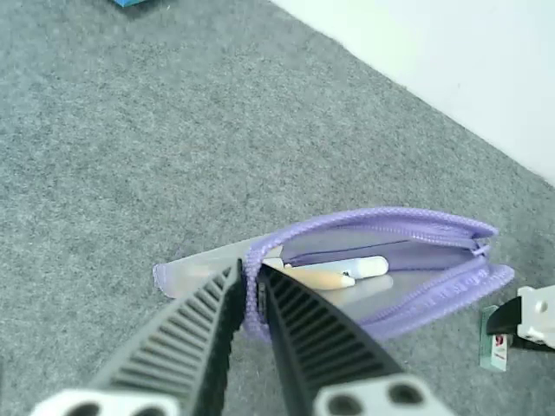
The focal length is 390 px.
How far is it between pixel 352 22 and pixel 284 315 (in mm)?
447

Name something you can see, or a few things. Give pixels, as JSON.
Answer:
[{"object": "pouch", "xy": [417, 250]}]

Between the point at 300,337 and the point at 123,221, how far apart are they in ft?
0.831

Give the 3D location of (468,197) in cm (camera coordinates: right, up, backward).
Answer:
(21.9, 1.2, -44.6)

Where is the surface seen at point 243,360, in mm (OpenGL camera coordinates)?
(-24, -114, -294)

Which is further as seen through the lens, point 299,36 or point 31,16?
point 299,36

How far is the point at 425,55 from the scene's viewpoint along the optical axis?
1.498 ft

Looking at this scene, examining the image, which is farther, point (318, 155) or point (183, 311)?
point (318, 155)

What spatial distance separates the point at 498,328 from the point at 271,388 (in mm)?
197

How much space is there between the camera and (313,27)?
19.29 inches

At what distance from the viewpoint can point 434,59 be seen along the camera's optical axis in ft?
1.494

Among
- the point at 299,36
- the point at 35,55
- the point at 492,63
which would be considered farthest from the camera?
the point at 299,36

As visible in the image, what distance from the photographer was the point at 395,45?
464 mm

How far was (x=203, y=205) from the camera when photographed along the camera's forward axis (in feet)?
1.116

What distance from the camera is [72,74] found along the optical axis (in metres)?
0.357

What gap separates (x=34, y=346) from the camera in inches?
10.15

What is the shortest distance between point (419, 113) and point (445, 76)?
0.049 metres

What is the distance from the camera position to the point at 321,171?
398 mm
